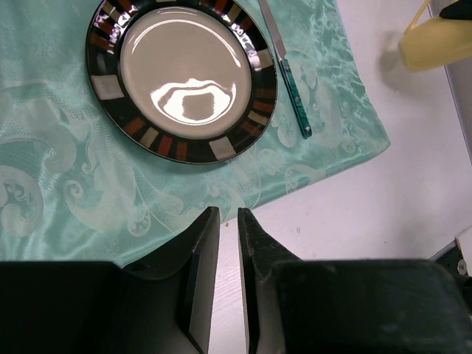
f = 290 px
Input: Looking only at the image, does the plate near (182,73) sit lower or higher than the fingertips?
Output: Higher.
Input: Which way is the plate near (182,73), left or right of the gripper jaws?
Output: Left.
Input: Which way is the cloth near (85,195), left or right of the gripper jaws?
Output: Left.
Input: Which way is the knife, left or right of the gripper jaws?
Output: Right.
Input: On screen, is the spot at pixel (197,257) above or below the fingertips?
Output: Below.
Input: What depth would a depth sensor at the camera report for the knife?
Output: About 16.1 in.
